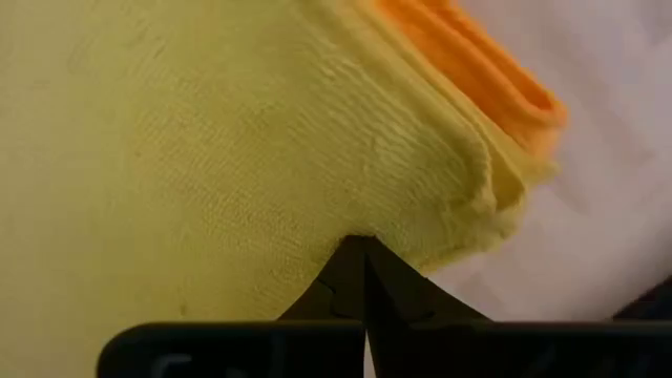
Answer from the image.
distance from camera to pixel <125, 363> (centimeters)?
Roughly 3.6 cm from the viewpoint.
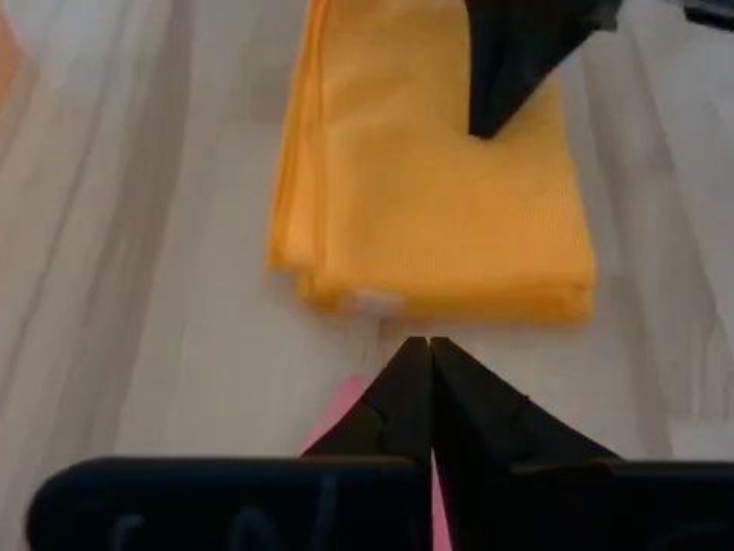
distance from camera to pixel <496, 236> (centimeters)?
Roughly 22.5 cm from the viewpoint.
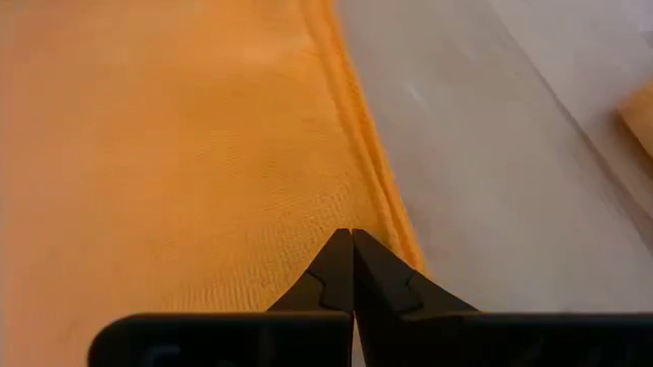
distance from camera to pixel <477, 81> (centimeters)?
Roughly 14.4 cm from the viewpoint.
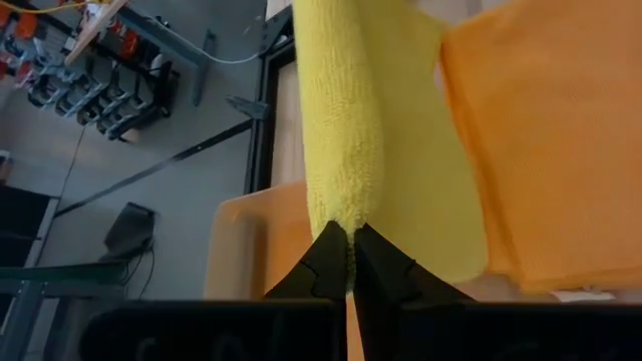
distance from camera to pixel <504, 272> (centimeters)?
Roughly 18.9 cm from the viewpoint.
